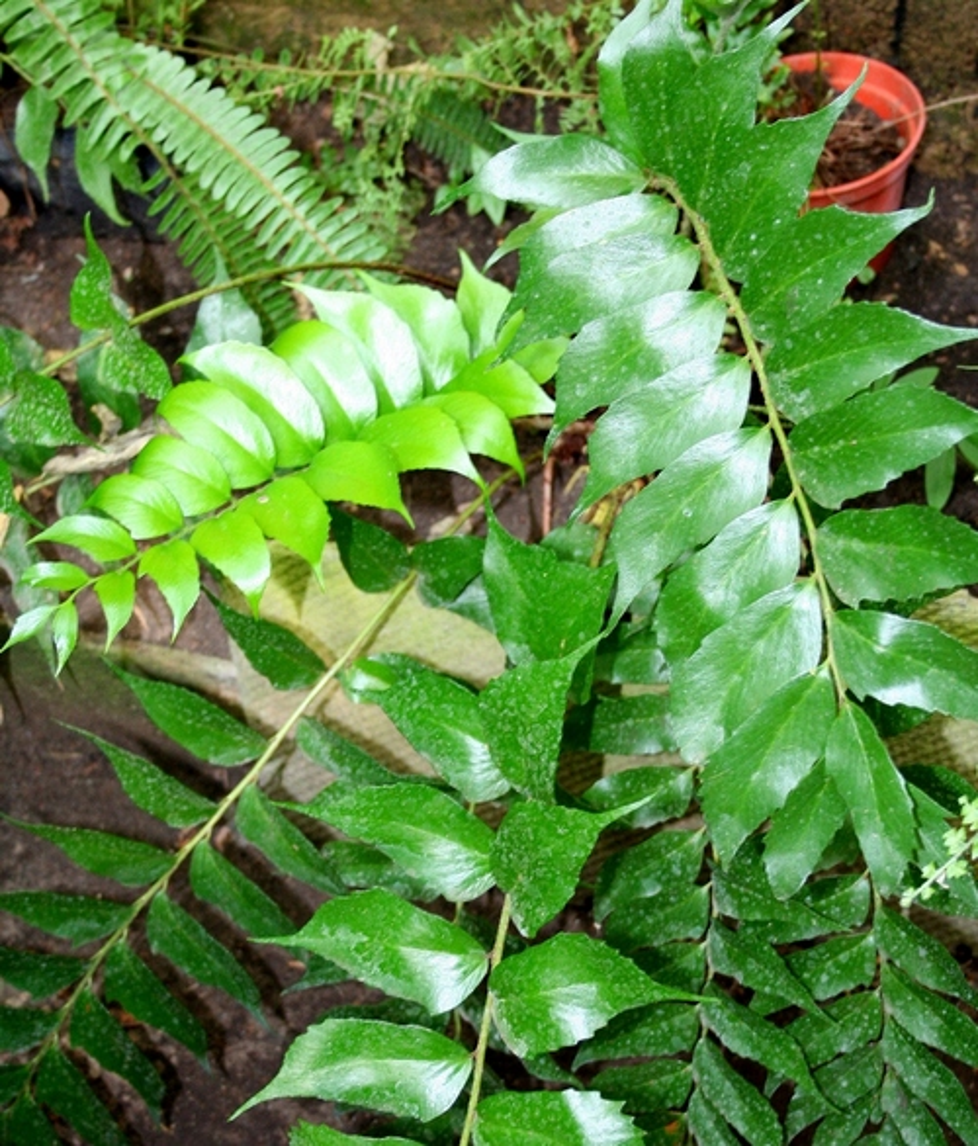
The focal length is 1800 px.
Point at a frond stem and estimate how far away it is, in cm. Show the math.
Pixel: (771, 407)
Edge pixels: (666, 176), (842, 701)
Span in pixels = √((842 - 666)² + (701 - 176)²) = 554 px
Physical span ≈ 25.6 cm
Distance from the camera = focal length × physical span / span in pixels = 1800 × 25.6 / 554 = 83.2 cm
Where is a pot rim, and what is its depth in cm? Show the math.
Pixel: (894, 92)
Edge pixels: (836, 51), (908, 165)
Span in pixels = √((908 - 836)² + (165 - 51)²) = 135 px
Physical span ≈ 9.2 cm
Distance from the camera = focal length × physical span / span in pixels = 1800 × 9.2 / 135 = 122.7 cm
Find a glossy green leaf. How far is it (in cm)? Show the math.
Pixel: (372, 1068)
Edge pixels: (282, 1066), (470, 1070)
Span in pixels = √((470 - 282)² + (1070 - 1066)²) = 188 px
Physical span ≈ 8.3 cm
Distance from the camera = focal length × physical span / span in pixels = 1800 × 8.3 / 188 = 79.5 cm
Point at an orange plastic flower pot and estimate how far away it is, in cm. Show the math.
Pixel: (887, 108)
Edge pixels: (859, 55), (881, 268)
Span in pixels = √((881 - 859)² + (268 - 55)²) = 214 px
Physical span ≈ 14.7 cm
Distance from the camera = focal length × physical span / span in pixels = 1800 × 14.7 / 214 = 123.6 cm
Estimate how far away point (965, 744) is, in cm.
107.3
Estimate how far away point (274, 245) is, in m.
1.180
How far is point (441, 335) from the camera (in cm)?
100.3
